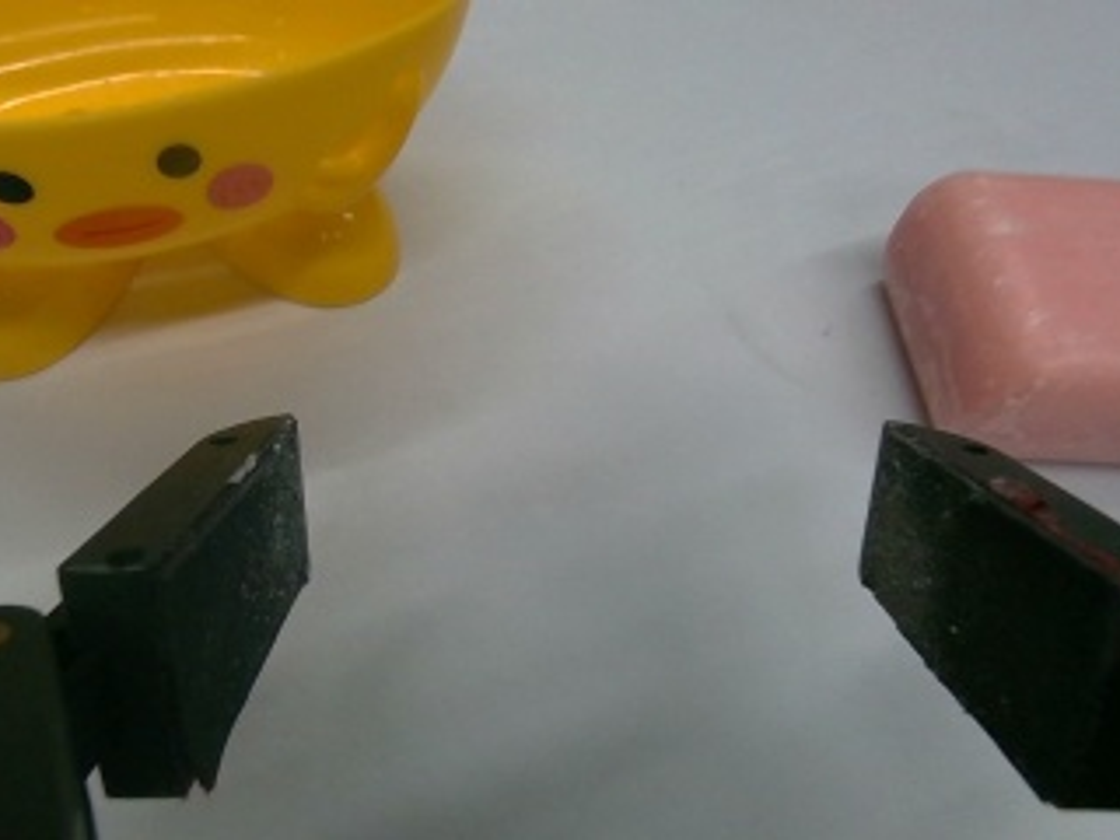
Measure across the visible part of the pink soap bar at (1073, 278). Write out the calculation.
Actual size ≈ 5.3 cm
Endpoints: (1065, 460), (1078, 181)
Apparent size = √((1078 − 1065)² + (460 − 181)²) = 279 px
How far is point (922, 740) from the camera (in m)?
0.114
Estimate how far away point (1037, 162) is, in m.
0.190
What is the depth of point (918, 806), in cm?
10.9
